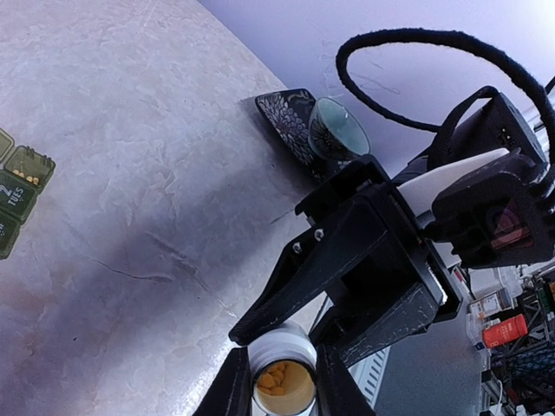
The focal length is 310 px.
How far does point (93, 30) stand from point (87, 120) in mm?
176

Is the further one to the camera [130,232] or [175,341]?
[130,232]

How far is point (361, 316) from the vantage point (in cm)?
13.1

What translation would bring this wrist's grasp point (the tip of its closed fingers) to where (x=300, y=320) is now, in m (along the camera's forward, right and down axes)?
(0.216, 0.022, 0.068)

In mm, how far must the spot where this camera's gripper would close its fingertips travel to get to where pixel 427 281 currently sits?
77

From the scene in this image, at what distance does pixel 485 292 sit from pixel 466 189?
76.5cm

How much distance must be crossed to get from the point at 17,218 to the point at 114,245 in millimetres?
84

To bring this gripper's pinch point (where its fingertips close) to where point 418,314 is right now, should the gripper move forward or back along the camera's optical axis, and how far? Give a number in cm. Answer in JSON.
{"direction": "forward", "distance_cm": 2.9}

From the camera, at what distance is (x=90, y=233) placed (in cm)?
21.5

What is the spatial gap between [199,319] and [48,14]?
0.437 meters

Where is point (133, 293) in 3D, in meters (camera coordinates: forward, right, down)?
(0.217, -0.114, 0.067)

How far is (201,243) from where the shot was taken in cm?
28.3

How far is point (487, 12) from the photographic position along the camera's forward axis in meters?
0.398

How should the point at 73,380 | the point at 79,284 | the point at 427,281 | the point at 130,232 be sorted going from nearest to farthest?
the point at 427,281 < the point at 73,380 < the point at 79,284 < the point at 130,232

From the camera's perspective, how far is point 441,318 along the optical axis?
0.144 metres

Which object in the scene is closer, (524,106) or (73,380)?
(73,380)

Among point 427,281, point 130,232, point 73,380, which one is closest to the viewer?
point 427,281

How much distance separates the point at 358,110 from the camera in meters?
0.624

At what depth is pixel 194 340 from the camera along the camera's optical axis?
0.230 meters

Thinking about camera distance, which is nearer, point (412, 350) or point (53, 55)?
point (53, 55)

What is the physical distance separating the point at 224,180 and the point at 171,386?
223mm

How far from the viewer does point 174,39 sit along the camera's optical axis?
424mm

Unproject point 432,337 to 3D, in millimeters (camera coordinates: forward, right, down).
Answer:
(464, 273, 229)

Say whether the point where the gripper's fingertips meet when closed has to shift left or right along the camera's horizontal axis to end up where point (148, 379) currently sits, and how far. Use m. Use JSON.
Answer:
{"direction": "left", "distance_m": 0.097}

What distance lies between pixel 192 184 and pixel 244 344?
22.9 cm

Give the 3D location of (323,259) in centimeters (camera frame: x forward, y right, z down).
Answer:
(12.0, 1.8, 2.0)

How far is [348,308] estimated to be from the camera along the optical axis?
5.89 inches
